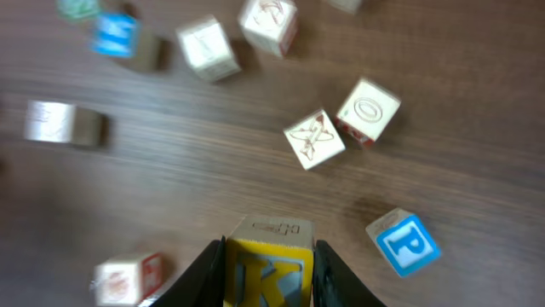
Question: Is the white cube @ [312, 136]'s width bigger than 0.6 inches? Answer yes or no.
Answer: Yes

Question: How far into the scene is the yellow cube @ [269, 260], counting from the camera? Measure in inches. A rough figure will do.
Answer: Around 3 inches

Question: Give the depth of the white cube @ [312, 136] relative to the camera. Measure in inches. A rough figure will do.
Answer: Around 7 inches

